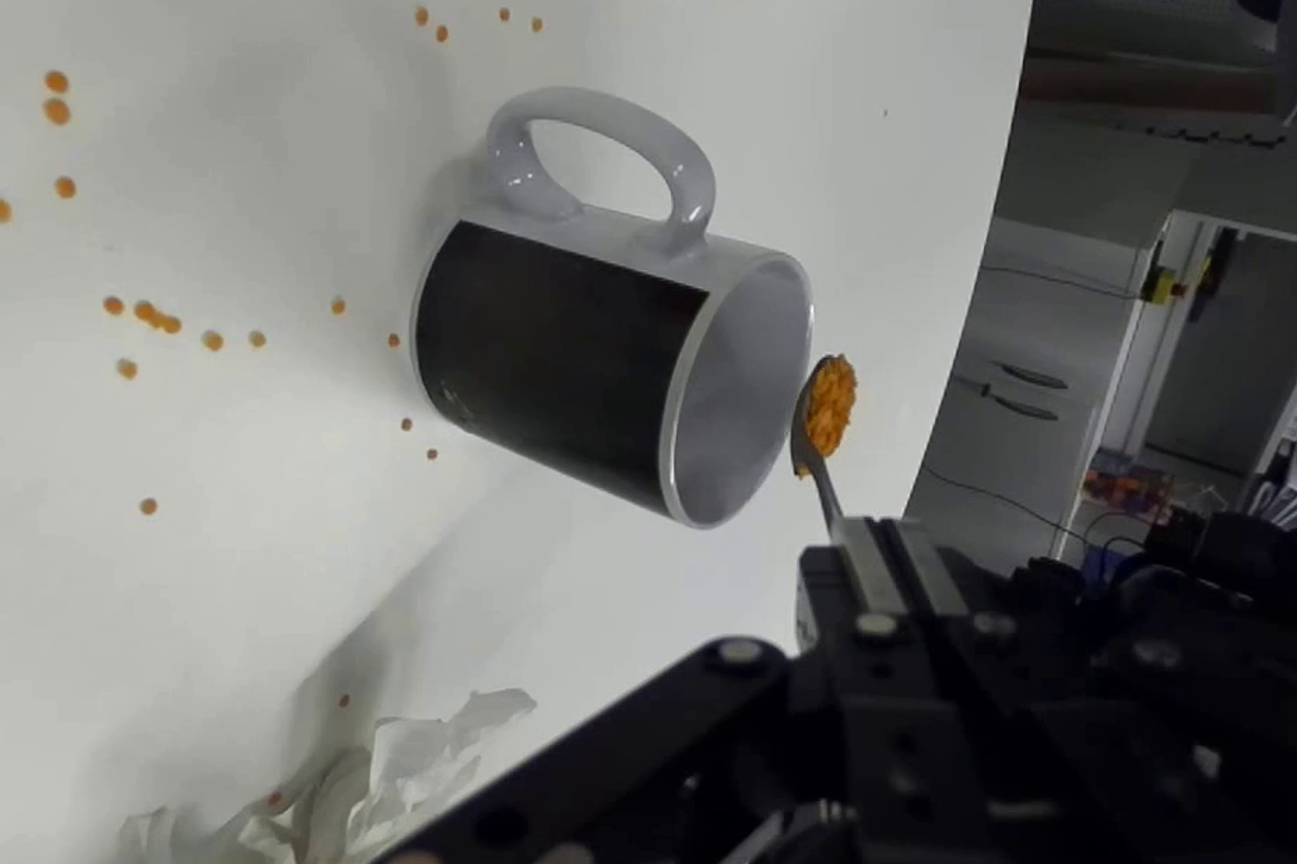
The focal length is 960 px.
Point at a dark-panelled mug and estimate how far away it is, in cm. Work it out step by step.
Pixel: (610, 323)
Edge pixels: (556, 468), (697, 145)
Size in pixels = sqrt((697 - 556)^2 + (468 - 145)^2) = 352 px
Actual size: about 10.1 cm
Distance = focal length * actual size / size in pixels = 960 * 10.1 / 352 = 27.5 cm
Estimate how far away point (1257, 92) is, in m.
2.42
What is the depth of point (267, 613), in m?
0.29
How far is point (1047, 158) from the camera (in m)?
2.33
